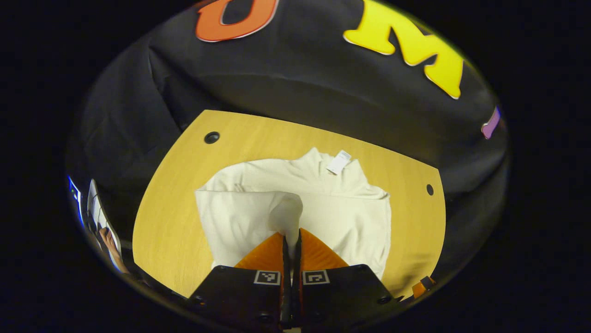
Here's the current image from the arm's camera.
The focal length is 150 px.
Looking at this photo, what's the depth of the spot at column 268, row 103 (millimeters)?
382 mm
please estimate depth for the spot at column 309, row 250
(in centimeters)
11 cm
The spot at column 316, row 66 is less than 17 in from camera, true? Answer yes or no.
yes
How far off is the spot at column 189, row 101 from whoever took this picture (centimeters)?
43 cm
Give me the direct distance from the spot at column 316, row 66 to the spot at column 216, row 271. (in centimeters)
39 cm
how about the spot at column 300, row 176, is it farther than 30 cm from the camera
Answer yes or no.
yes
